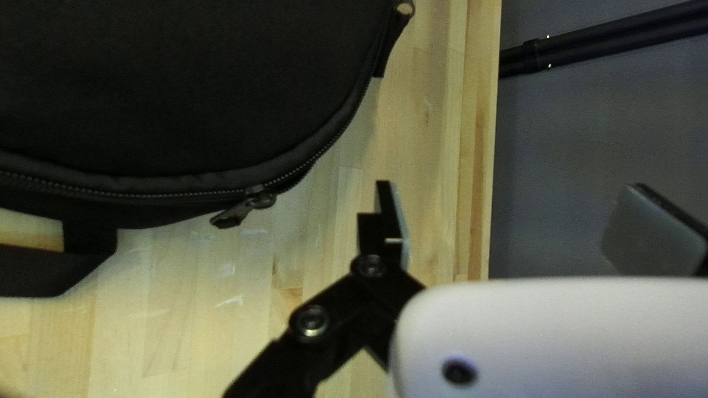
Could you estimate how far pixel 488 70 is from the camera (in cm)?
49.5

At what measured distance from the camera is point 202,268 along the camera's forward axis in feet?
0.872

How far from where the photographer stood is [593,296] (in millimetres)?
84

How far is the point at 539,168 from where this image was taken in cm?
55.4

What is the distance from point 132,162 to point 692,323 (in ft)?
0.593

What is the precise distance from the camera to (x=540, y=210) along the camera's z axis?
54.7cm

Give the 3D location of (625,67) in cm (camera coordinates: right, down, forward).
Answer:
(35.8, -16.0, 49.4)

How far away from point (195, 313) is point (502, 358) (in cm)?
23.8

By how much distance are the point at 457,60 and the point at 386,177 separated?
0.191 metres

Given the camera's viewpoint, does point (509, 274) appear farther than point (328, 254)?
Yes

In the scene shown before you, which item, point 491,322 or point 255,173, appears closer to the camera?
point 491,322

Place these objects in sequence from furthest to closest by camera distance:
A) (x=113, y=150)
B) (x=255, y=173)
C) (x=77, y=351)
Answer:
(x=77, y=351), (x=255, y=173), (x=113, y=150)

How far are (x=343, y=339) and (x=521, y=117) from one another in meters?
0.561

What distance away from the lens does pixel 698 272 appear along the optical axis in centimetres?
11.4

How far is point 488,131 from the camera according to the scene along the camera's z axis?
0.493 m

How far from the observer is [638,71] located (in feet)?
1.591

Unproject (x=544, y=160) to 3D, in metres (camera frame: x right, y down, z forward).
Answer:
(0.282, -0.046, 0.550)

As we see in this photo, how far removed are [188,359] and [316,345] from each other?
20.3 centimetres

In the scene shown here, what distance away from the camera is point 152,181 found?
16.7 cm

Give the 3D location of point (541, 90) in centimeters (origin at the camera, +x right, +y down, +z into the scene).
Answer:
(28.4, -15.0, 56.2)

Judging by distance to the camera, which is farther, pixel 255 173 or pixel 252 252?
pixel 252 252

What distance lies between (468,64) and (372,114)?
0.184 meters

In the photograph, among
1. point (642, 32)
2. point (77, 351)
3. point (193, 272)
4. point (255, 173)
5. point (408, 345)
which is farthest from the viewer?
point (642, 32)
